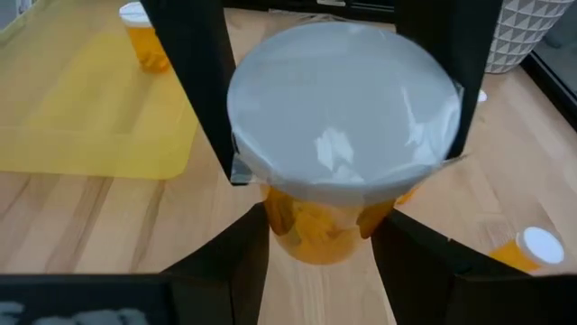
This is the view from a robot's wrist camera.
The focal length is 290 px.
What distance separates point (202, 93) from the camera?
0.062m

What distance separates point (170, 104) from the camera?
0.328m

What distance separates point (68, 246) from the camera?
0.225m

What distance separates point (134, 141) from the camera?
0.220m

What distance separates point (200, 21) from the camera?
0.057m

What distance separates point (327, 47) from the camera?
0.062m

